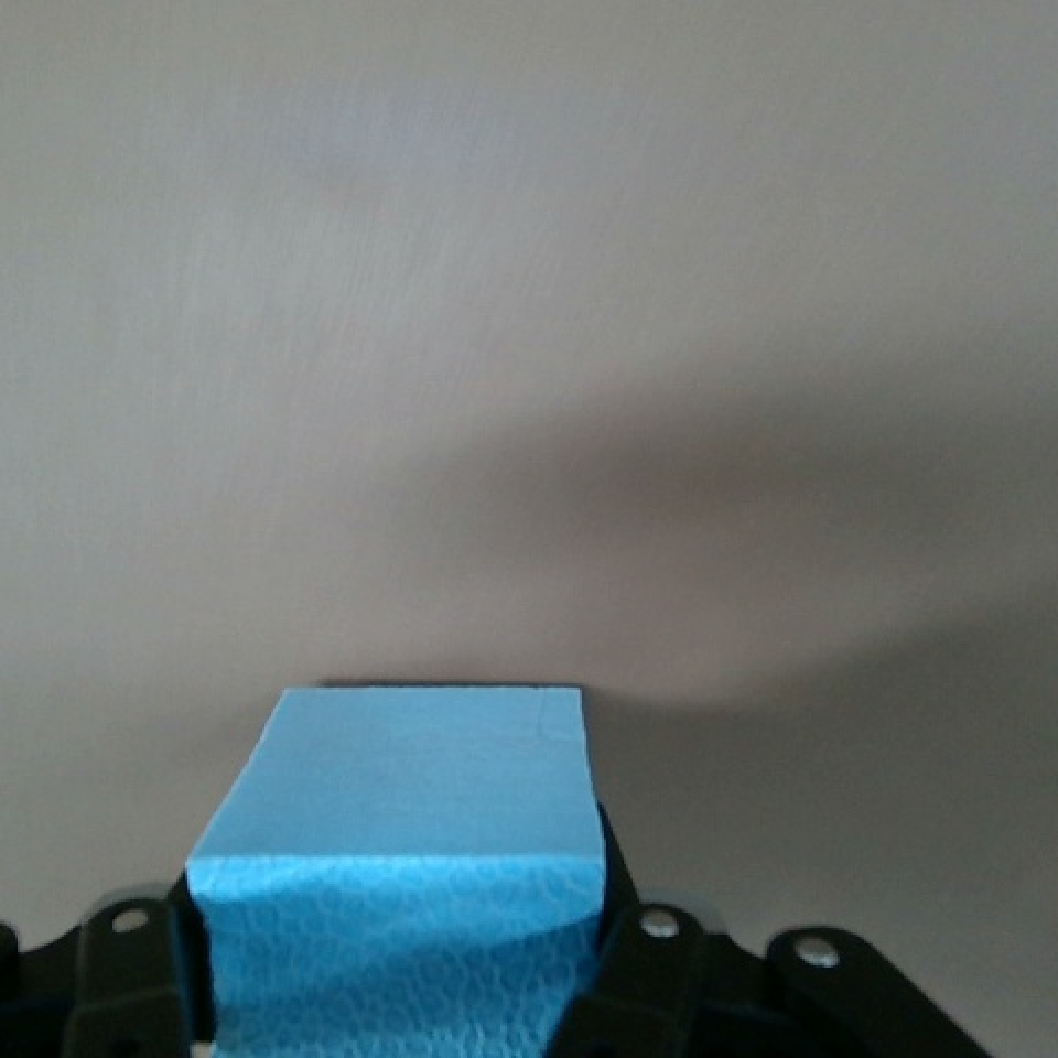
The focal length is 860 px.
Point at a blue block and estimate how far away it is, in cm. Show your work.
Pixel: (395, 871)
Opposite edges: (188, 872), (605, 872)
Apparent size = 605 - 188 = 417 px
Physical size ~ 5.7 cm
Distance = focal length * physical size / apparent size = 860 * 5.7 / 417 = 11.8 cm
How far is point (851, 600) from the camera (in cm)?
16.3
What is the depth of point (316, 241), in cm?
16.2
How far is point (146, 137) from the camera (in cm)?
16.2
